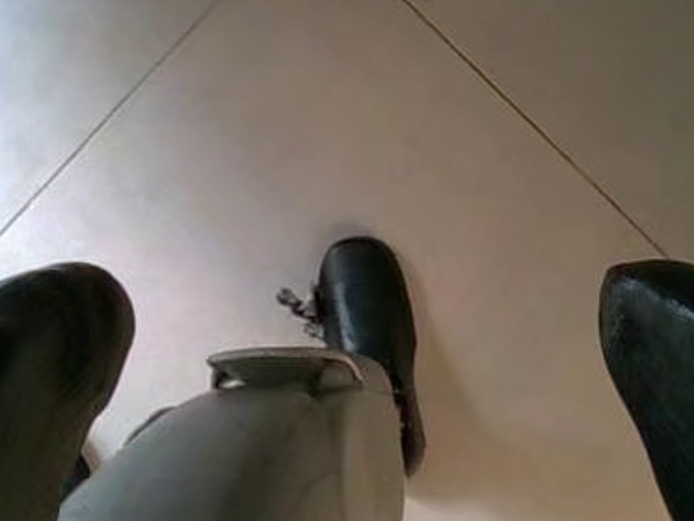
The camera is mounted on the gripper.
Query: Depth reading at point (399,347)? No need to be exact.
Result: approximately 58 centimetres
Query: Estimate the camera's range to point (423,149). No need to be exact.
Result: approximately 60 centimetres
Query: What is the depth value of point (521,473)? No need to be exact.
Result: approximately 62 centimetres
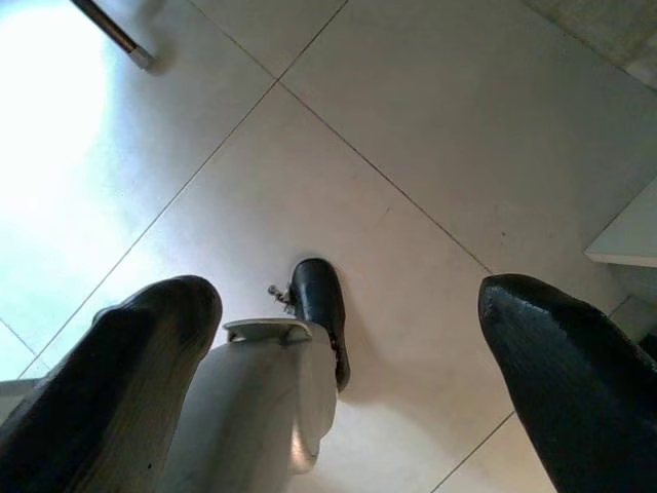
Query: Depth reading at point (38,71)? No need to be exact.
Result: approximately 66 centimetres
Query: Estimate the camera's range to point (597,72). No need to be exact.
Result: approximately 58 centimetres
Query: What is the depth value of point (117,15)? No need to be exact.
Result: approximately 63 centimetres
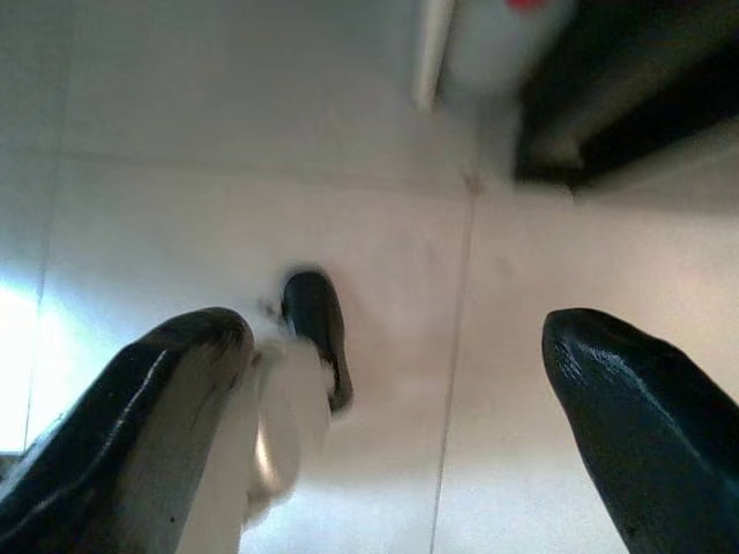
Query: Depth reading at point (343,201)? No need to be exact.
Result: approximately 64 centimetres
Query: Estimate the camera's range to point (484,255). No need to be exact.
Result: approximately 63 centimetres
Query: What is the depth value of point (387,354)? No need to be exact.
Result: approximately 64 centimetres
